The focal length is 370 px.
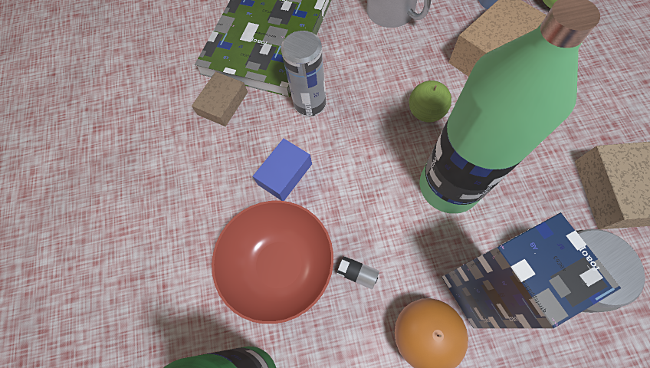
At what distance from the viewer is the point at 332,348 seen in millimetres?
459

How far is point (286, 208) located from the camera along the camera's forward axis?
48.9 centimetres

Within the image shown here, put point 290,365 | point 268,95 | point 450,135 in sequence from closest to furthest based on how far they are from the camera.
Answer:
point 450,135
point 290,365
point 268,95

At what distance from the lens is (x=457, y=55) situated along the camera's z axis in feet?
1.906

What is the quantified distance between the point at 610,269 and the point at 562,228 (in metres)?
0.113

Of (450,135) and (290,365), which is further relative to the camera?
(290,365)

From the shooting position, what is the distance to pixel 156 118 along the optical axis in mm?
599

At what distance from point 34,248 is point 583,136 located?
32.40 inches

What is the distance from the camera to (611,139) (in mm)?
543

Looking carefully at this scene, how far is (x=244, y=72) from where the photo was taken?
1.943ft

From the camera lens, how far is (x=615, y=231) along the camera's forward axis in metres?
0.494

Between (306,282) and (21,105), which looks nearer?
(306,282)

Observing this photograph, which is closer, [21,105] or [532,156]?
[532,156]

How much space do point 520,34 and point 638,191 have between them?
0.266m

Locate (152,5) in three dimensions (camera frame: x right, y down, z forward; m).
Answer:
(-0.326, -0.337, 0.692)

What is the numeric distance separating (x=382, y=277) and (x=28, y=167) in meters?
0.572

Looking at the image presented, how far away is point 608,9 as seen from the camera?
63.2 cm

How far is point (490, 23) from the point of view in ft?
1.819

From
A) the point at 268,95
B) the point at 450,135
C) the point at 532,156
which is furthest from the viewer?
the point at 268,95

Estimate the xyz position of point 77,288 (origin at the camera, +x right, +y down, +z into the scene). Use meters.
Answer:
(-0.340, 0.144, 0.503)

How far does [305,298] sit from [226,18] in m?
0.491

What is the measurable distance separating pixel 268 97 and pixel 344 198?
216mm

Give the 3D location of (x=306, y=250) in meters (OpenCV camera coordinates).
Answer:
(-0.025, 0.091, 0.499)
